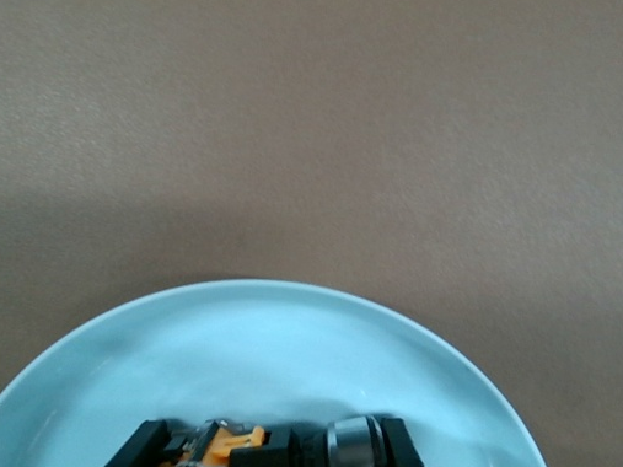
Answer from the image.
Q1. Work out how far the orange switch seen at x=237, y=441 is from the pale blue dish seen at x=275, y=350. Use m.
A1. 0.029 metres

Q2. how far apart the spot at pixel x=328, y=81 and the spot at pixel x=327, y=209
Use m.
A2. 0.040 metres

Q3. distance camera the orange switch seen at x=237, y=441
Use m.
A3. 0.134 metres

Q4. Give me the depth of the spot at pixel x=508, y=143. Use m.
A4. 0.152 metres

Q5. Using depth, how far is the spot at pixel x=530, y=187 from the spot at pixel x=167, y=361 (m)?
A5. 0.128 metres

